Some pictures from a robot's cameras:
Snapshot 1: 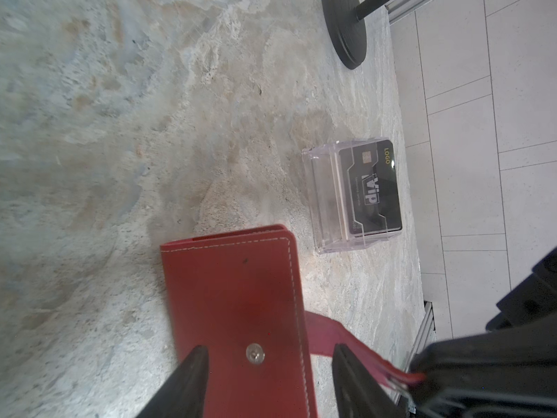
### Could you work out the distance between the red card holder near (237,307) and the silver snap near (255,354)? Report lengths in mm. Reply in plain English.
The segment joining the red card holder near (237,307) and the silver snap near (255,354) has a length of 22 millimeters.

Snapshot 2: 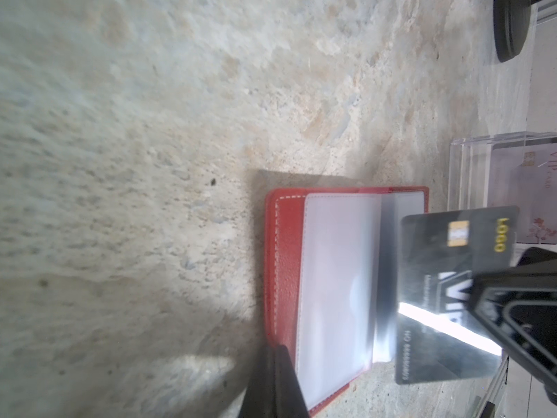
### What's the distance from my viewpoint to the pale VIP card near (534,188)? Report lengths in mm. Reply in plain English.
The depth of the pale VIP card near (534,188) is 224 millimeters.

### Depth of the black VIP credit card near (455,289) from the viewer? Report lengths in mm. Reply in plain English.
Along the camera's viewing axis, the black VIP credit card near (455,289) is 123 millimeters out.

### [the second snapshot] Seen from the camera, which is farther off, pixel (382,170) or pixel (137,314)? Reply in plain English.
Looking at pixel (382,170) and pixel (137,314), the one further back is pixel (382,170).

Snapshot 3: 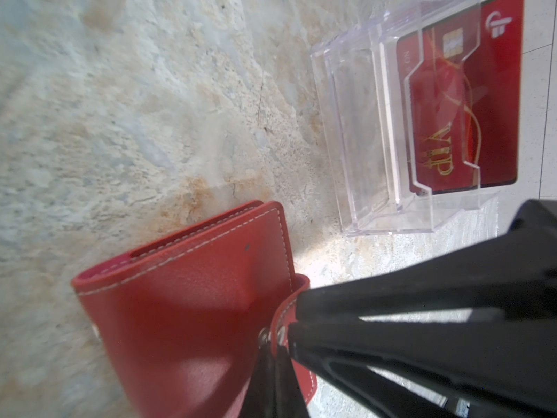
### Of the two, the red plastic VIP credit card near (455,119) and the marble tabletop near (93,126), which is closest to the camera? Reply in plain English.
In this photo, of the red plastic VIP credit card near (455,119) and the marble tabletop near (93,126), the one closer to the camera is the marble tabletop.

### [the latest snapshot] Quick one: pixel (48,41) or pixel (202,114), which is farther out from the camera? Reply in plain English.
Seen from the camera, of pixel (202,114) and pixel (48,41) the further one is pixel (202,114).

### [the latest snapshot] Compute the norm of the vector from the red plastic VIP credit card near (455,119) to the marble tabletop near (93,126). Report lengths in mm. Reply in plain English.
Going straight from the red plastic VIP credit card near (455,119) to the marble tabletop near (93,126) covers 172 millimeters.

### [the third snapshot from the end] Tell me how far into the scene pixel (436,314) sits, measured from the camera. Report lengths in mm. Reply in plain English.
Relative to the camera, pixel (436,314) sits at a depth of 668 millimeters.

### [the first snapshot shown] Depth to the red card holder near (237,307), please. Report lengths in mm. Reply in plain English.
The red card holder near (237,307) sits 110 millimeters from the camera.

